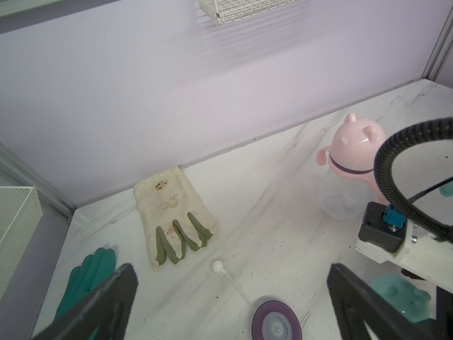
Operator: Which is nearer to the fingers' tips: the white weight at column 217, row 266 or the purple nipple collar at column 276, row 322?
Robot: The purple nipple collar
